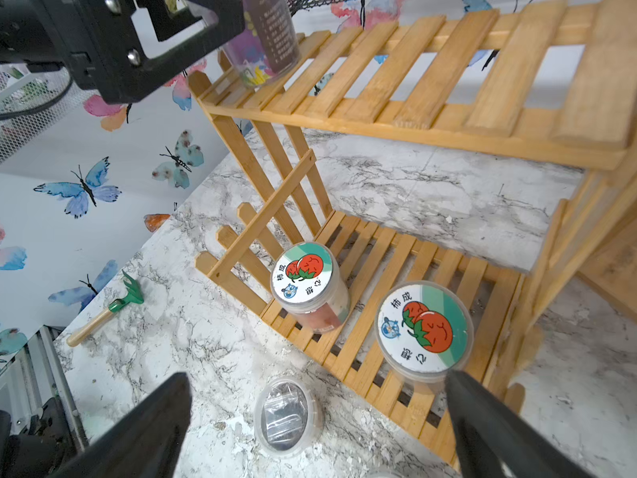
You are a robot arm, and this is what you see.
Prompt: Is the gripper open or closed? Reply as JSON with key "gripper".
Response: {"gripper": "open"}

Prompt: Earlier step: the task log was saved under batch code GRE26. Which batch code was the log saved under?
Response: GRE26

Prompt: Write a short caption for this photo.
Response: A robot gripper faces a slatted wooden rack holding round containers on a marble-patterned surface.

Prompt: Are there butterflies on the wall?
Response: Yes, there are.

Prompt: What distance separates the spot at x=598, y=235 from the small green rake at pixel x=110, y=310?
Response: 27.1 inches

